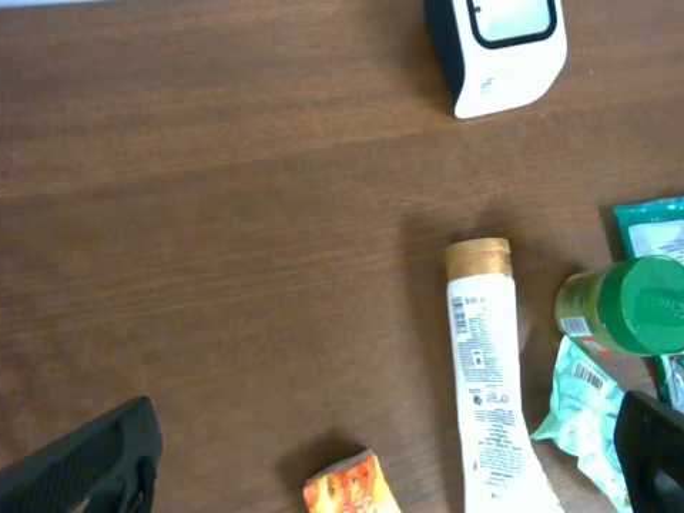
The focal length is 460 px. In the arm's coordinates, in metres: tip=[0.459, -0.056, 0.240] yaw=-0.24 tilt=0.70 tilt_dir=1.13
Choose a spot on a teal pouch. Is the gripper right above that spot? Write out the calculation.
Teal pouch: at (586, 396)
Spot straight below the gripper: (327, 379)
Gap right in the picture ≈ 0.183 m
Gap up in the picture ≈ -0.010 m
Picture right, in the arm's axes = (cos(yaw), sin(yaw)) = (cos(-0.24), sin(-0.24)) = (0.971, -0.238)
Picture up, in the arm's axes = (-sin(yaw), cos(yaw)) = (0.238, 0.971)
Move = gap right × picture right + gap up × picture up = 0.183 × (0.971, -0.238) + (-0.010) × (0.238, 0.971) = (0.175, -0.053) m
New position = tip + move = (0.459, -0.056) + (0.175, -0.053) = (0.634, -0.109) m
Length of the move = √(0.175² + (-0.053)²) = 0.183 m
Lined up (within 0.02 m)? 0.183 ≥ 0.02, so no
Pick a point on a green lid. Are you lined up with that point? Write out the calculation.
Green lid: at (650, 297)
Spot straight below the gripper: (327, 379)
Gap right in the picture ≈ 0.204 m
Gap up in the picture ≈ 0.056 m
Picture right, in the arm's axes = (cos(yaw), sin(yaw)) = (cos(-0.24), sin(-0.24)) = (0.971, -0.238)
Picture up, in the arm's axes = (-sin(yaw), cos(yaw)) = (0.238, 0.971)
Move = gap right × picture right + gap up × picture up = 0.204 × (0.971, -0.238) + 0.056 × (0.238, 0.971) = (0.211, 0.006) m
New position = tip + move = (0.459, -0.056) + (0.211, 0.006) = (0.670, -0.050) m
Length of the move = √(0.211² + 0.006²) = 0.211 m
Lined up (within 0.02 m)? 0.211 ≥ 0.02, so no
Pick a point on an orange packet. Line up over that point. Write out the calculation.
Orange packet: at (349, 489)
Spot straight below the gripper: (327, 379)
Gap right in the picture ≈ 0.017 m
Gap up in the picture ≈ -0.069 m
Picture right, in the arm's axes = (cos(yaw), sin(yaw)) = (cos(-0.24), sin(-0.24)) = (0.971, -0.238)
Picture up, in the arm's axes = (-sin(yaw), cos(yaw)) = (0.238, 0.971)
Move = gap right × picture right + gap up × picture up = 0.017 × (0.971, -0.238) + (-0.069) × (0.238, 0.971) = (0.000, -0.071) m
New position = tip + move = (0.459, -0.056) + (0.000, -0.071) = (0.459, -0.127) m
Length of the move = √(0.000² + (-0.071)²) = 0.071 m
Lined up already (within 0.02 m)? 0.071 ≥ 0.02, so no
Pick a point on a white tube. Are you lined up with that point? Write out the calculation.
White tube: at (508, 486)
Spot straight below the gripper: (327, 379)
Gap right in the picture ≈ 0.122 m
Gap up in the picture ≈ -0.068 m
Picture right, in the arm's axes = (cos(yaw), sin(yaw)) = (cos(-0.24), sin(-0.24)) = (0.971, -0.238)
Picture up, in the arm's axes = (-sin(yaw), cos(yaw)) = (0.238, 0.971)
Move = gap right × picture right + gap up × picture up = 0.122 × (0.971, -0.238) + (-0.068) × (0.238, 0.971) = (0.102, -0.095) m
New position = tip + move = (0.459, -0.056) + (0.102, -0.095) = (0.561, -0.151) m
Length of the move = √(0.102² + (-0.095)²) = 0.139 m
Lined up (within 0.02 m)? 0.139 ≥ 0.02, so no
